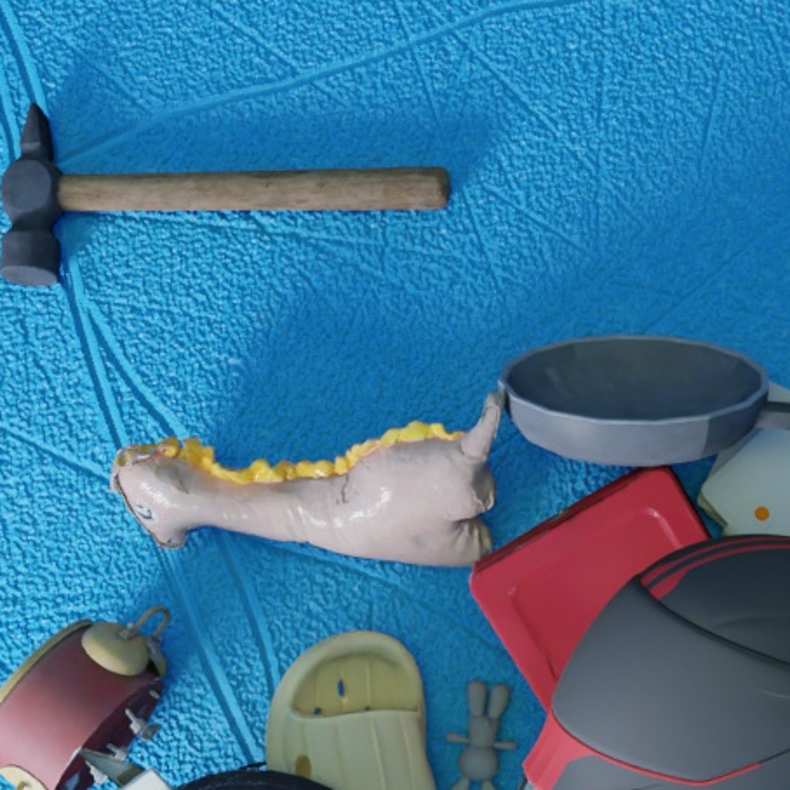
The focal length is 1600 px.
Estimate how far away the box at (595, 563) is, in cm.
106.6
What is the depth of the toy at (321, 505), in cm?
107.4
